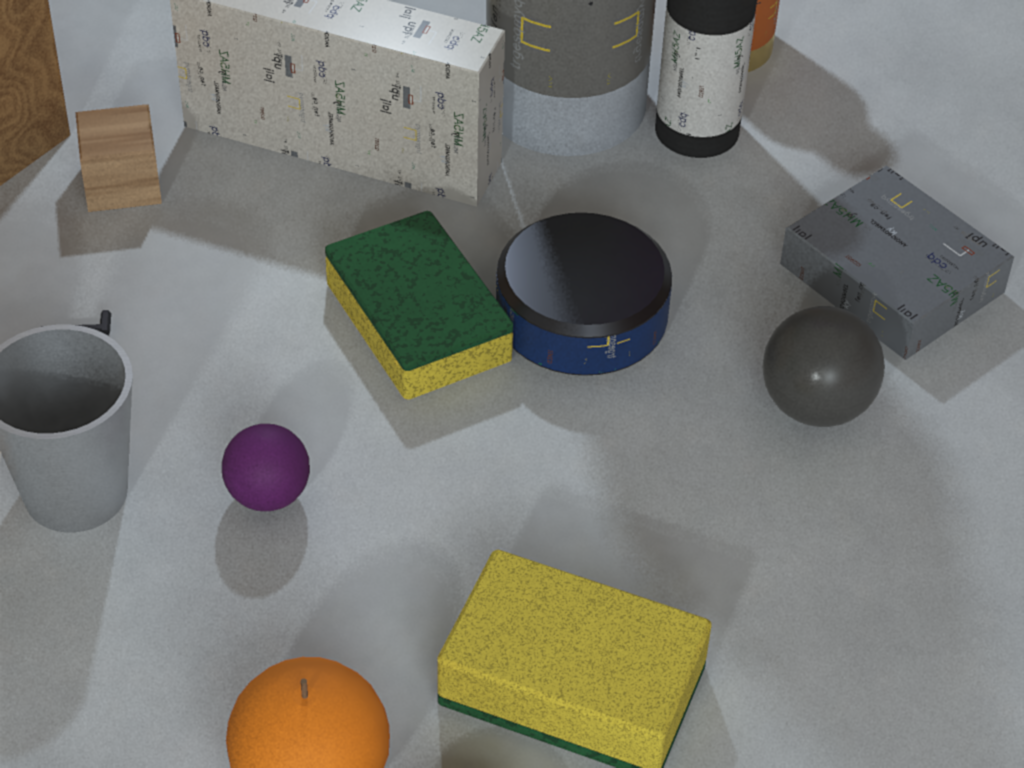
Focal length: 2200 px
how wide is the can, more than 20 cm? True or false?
false

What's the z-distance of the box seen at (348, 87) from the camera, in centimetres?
111.0

